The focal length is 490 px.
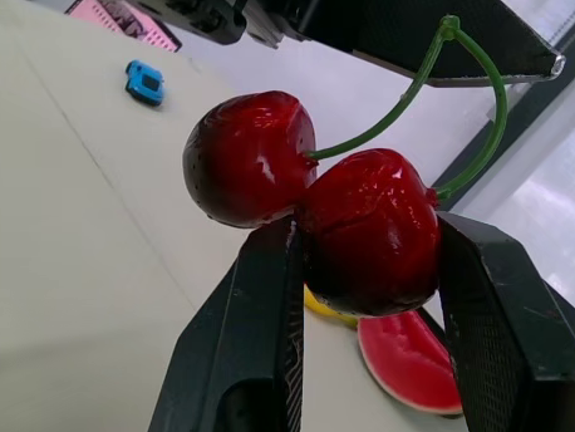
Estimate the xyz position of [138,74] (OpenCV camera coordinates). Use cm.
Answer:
(-17.9, -17.1, 59.9)

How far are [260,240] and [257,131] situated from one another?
0.027 metres

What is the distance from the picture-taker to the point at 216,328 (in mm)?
67

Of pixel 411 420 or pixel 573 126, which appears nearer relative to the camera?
pixel 411 420

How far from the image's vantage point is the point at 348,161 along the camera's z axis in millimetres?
93

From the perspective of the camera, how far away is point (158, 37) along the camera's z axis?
2.951 ft

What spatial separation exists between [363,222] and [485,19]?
6.1 centimetres

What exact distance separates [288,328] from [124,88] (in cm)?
59.0

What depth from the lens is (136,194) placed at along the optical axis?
0.446m

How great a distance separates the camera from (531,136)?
29.25 inches

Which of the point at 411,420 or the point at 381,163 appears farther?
the point at 411,420

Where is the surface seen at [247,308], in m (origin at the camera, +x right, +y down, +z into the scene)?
(-0.005, 0.013, 0.068)

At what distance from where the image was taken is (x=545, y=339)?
5.9 centimetres

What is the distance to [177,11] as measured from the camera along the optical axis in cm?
10.9

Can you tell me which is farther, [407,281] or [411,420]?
[411,420]

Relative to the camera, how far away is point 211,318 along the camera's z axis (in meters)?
0.069

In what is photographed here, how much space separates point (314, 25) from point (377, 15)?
0.019m

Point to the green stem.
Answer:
(500, 111)
